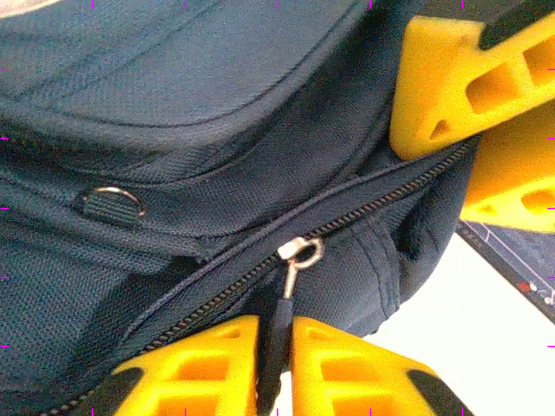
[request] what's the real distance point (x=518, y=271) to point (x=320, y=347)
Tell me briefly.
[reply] Around 166 millimeters.
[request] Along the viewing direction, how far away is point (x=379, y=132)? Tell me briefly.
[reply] About 104 millimeters from the camera.
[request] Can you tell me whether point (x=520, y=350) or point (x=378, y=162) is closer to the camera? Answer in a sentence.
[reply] I'd say point (x=378, y=162).
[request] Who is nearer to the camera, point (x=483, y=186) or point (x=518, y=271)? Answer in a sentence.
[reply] Point (x=483, y=186) sits closer.
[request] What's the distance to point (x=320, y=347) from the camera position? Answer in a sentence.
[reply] Point (x=320, y=347) sits about 73 millimeters away.
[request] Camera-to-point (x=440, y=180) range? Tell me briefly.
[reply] About 102 millimeters from the camera.
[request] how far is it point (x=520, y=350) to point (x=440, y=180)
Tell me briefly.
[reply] About 125 millimeters, straight-line.
